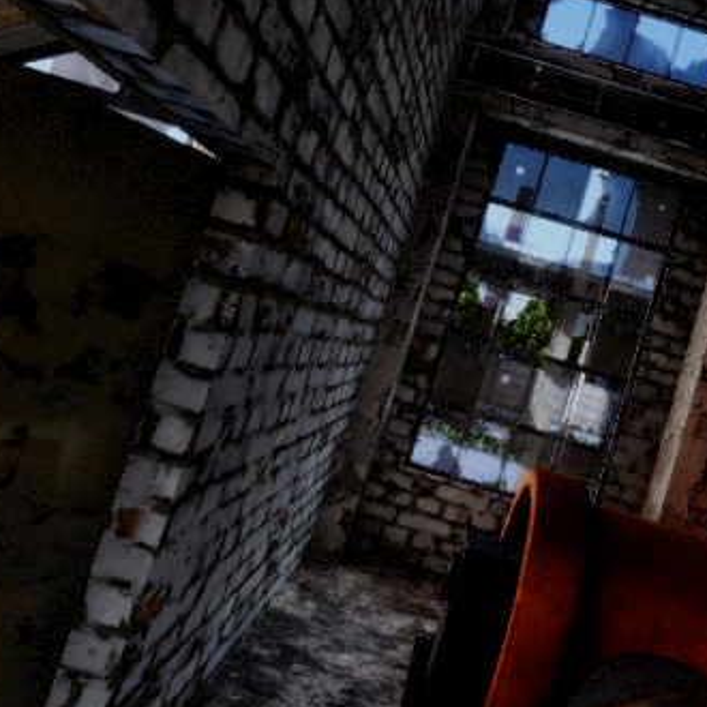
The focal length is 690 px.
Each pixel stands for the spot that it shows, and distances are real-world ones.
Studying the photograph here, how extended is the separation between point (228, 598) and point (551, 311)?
5278cm

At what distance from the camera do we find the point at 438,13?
6.58 m

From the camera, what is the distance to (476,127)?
9742mm

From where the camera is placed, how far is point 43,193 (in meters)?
3.31

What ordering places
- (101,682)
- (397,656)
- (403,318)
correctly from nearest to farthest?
(101,682)
(397,656)
(403,318)

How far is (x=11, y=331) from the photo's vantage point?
3.40m

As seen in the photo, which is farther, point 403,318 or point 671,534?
point 403,318

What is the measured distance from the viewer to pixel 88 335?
3662mm

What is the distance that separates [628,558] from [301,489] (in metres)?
3.42

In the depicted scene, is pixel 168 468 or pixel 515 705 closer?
pixel 168 468

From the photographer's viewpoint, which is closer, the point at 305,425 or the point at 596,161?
the point at 305,425

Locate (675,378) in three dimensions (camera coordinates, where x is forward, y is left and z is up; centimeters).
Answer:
(935, -471, -36)

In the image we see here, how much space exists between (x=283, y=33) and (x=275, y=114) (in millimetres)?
403

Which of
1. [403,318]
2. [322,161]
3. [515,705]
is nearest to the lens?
[322,161]

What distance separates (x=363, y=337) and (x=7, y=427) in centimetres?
512

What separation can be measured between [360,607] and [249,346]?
5.11 m

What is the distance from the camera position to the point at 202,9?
2576 millimetres

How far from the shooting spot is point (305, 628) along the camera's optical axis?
7.61 m

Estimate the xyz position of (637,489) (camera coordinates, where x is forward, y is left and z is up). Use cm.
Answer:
(947, -412, -196)

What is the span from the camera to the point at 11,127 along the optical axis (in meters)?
3.14

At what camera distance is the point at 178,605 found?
4726 millimetres

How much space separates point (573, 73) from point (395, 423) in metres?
5.50

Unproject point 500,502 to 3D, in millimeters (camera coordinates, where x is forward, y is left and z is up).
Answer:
(9834, -2165, -2125)
